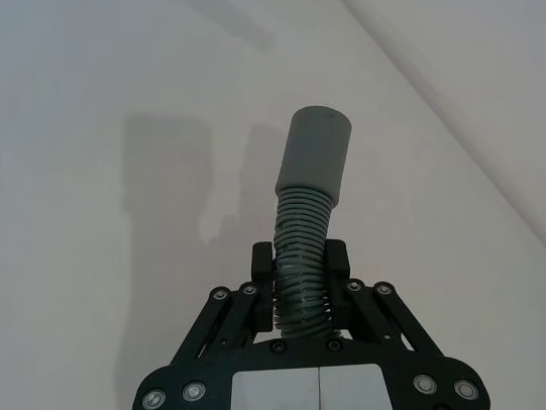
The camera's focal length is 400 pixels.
- Checking: how far is the spot at (7, 189) from my camera right now (cm)? Number only.
= 22
- Checking: how far is the spot at (520, 264) from my camera right now (cm)? Number only.
= 30
- Checking: how far is the spot at (490, 70) from my camera right now (cm)? Number only.
= 34
- Checking: how far is the spot at (474, 2) from my camera right now (cm)? Number only.
= 33
- Checking: how far is the spot at (121, 63) from my camera right now (cm)? Number only.
= 26
